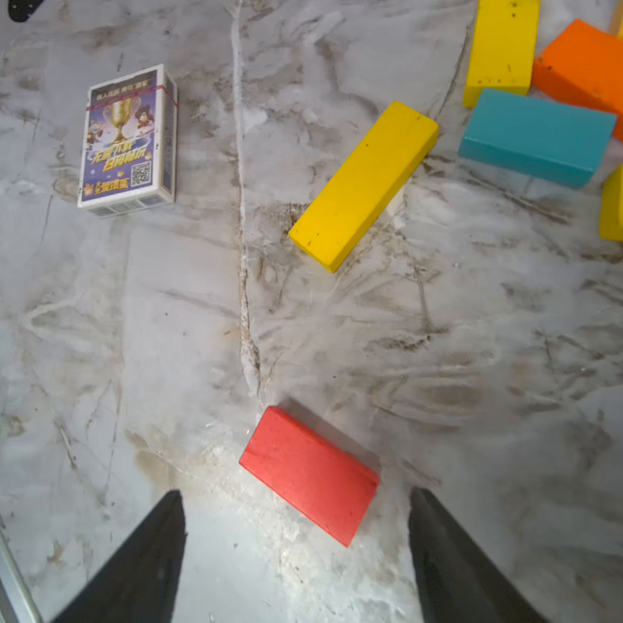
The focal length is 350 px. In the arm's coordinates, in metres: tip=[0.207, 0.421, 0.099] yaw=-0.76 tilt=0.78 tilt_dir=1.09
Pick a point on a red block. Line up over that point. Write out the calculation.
Red block: at (310, 474)
Spot straight below the gripper: (338, 474)
Error right in the picture ≈ -0.012 m
Error up in the picture ≈ 0.000 m
Picture right, in the arm's axes = (cos(yaw), sin(yaw)) = (cos(-0.76), sin(-0.76)) = (0.725, -0.689)
Picture up, in the arm's axes = (-sin(yaw), cos(yaw)) = (0.689, 0.725)
Move = error right · picture right + error up · picture up = -0.012 · (0.725, -0.689) + 0.000 · (0.689, 0.725) = (-0.009, 0.008) m
Goal = tip + move = (0.207, 0.421) + (-0.009, 0.008) = (0.198, 0.429) m
Length of the move = √((-0.009)² + 0.008²) = 0.012 m
Lined up to begin with (within 0.02 m)? 0.012 < 0.02, so yes
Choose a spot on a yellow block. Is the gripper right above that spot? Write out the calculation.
Yellow block: at (364, 187)
Spot straight below the gripper: (338, 474)
Error right in the picture ≈ 0.017 m
Error up in the picture ≈ 0.131 m
Picture right, in the arm's axes = (cos(yaw), sin(yaw)) = (cos(-0.76), sin(-0.76)) = (0.725, -0.689)
Picture up, in the arm's axes = (-sin(yaw), cos(yaw)) = (0.689, 0.725)
Move = error right · picture right + error up · picture up = 0.017 · (0.725, -0.689) + 0.131 · (0.689, 0.725) = (0.103, 0.083) m
Goal = tip + move = (0.207, 0.421) + (0.103, 0.083) = (0.310, 0.504) m
Length of the move = √(0.103² + 0.083²) = 0.132 m
Lined up (within 0.02 m)? 0.132 ≥ 0.02, so no
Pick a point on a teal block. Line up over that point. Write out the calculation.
Teal block: at (535, 137)
Spot straight below the gripper: (338, 474)
Error right in the picture ≈ 0.099 m
Error up in the picture ≈ 0.144 m
Picture right, in the arm's axes = (cos(yaw), sin(yaw)) = (cos(-0.76), sin(-0.76)) = (0.725, -0.689)
Picture up, in the arm's axes = (-sin(yaw), cos(yaw)) = (0.689, 0.725)
Move = error right · picture right + error up · picture up = 0.099 · (0.725, -0.689) + 0.144 · (0.689, 0.725) = (0.171, 0.036) m
Goal = tip + move = (0.207, 0.421) + (0.171, 0.036) = (0.378, 0.457) m
Length of the move = √(0.171² + 0.036²) = 0.175 m
Lined up to begin with (within 0.02 m)? 0.175 ≥ 0.02, so no
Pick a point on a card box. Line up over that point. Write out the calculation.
Card box: at (128, 137)
Spot straight below the gripper: (338, 474)
Error right in the picture ≈ -0.130 m
Error up in the picture ≈ 0.185 m
Picture right, in the arm's axes = (cos(yaw), sin(yaw)) = (cos(-0.76), sin(-0.76)) = (0.725, -0.689)
Picture up, in the arm's axes = (-sin(yaw), cos(yaw)) = (0.689, 0.725)
Move = error right · picture right + error up · picture up = -0.130 · (0.725, -0.689) + 0.185 · (0.689, 0.725) = (0.033, 0.224) m
Goal = tip + move = (0.207, 0.421) + (0.033, 0.224) = (0.240, 0.645) m
Length of the move = √(0.033² + 0.224²) = 0.226 m
Lined up to begin with (within 0.02 m)? 0.226 ≥ 0.02, so no
